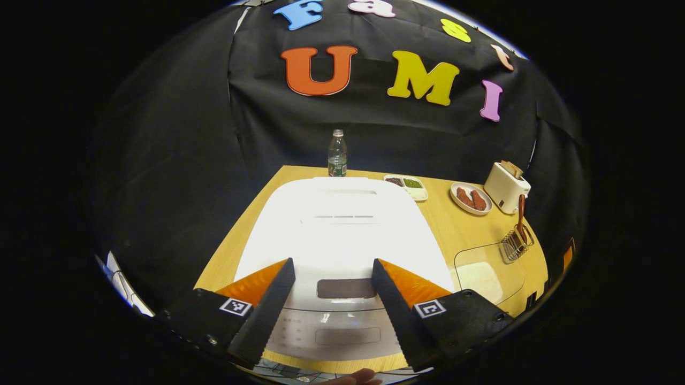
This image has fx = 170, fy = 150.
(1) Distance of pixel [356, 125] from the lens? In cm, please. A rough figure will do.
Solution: roughly 69 cm
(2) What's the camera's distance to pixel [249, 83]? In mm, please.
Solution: roughly 522 mm
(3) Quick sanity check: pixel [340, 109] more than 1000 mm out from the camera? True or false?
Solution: false
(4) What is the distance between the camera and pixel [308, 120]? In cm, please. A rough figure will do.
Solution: roughly 68 cm
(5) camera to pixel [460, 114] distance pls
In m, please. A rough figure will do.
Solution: roughly 0.59 m
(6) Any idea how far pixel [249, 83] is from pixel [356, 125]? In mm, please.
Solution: roughly 554 mm
